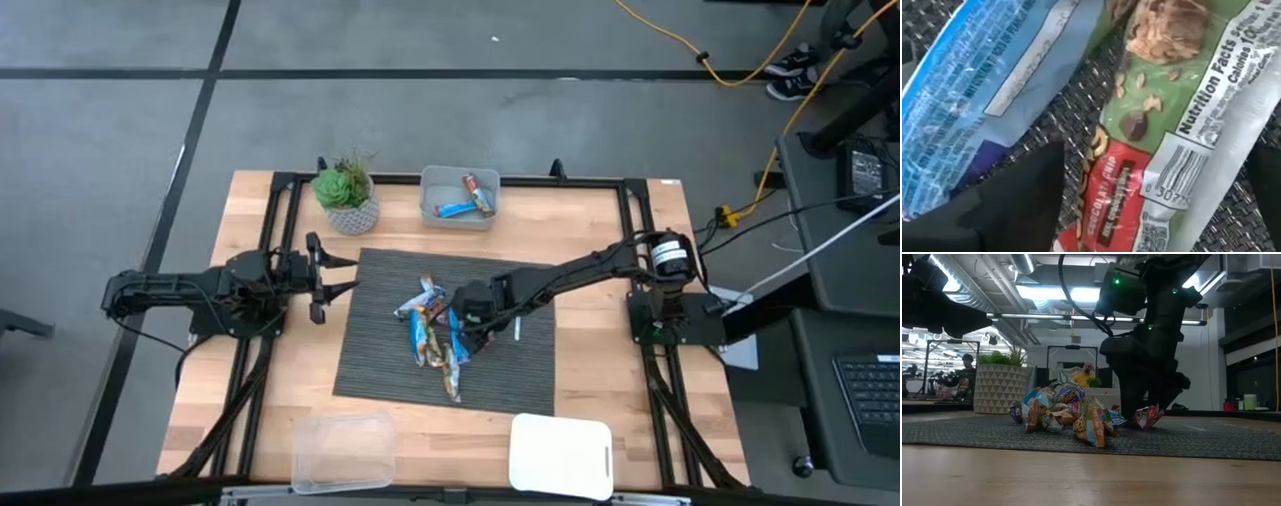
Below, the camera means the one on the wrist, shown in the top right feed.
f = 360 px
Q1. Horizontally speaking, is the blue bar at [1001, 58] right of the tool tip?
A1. no

